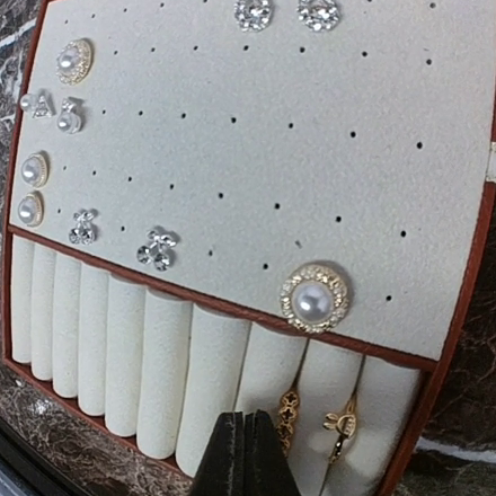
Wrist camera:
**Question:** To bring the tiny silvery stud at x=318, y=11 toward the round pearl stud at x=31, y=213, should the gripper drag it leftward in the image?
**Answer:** yes

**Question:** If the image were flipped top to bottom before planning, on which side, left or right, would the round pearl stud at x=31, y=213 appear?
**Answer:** left

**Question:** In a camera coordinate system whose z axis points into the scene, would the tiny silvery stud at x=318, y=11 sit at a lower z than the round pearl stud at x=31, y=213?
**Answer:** yes

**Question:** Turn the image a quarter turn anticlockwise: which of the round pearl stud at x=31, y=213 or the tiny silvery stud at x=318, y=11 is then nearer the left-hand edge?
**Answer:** the tiny silvery stud

